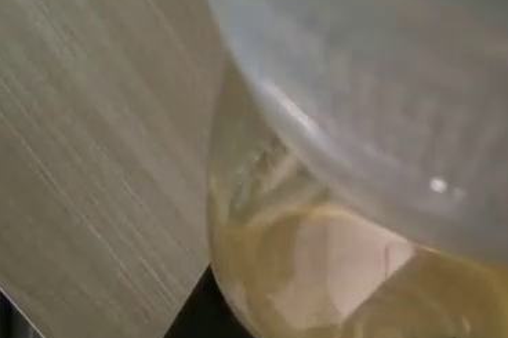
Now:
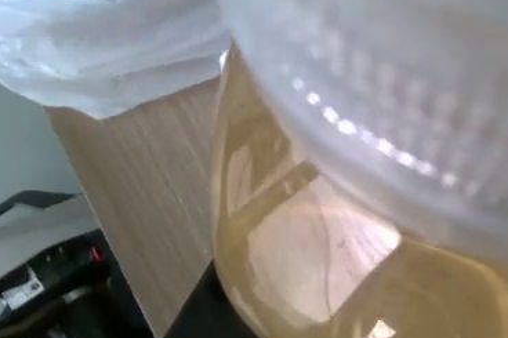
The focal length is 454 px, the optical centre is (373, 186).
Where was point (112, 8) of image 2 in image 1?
out of view
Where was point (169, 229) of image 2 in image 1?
out of view
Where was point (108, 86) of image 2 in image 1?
out of view
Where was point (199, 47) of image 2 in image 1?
out of view
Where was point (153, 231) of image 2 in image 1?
out of view
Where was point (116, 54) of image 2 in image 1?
out of view
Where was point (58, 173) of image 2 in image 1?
out of view
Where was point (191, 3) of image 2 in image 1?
out of view
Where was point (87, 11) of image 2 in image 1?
out of view
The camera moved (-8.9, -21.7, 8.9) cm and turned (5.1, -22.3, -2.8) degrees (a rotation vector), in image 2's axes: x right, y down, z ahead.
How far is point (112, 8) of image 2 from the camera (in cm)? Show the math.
Same point in image 1: out of view, so can't triangulate
Depth by eye ≈ 26.7 cm
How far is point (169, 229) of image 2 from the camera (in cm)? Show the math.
Same point in image 1: out of view, so can't triangulate
Depth by eye ≈ 33.1 cm
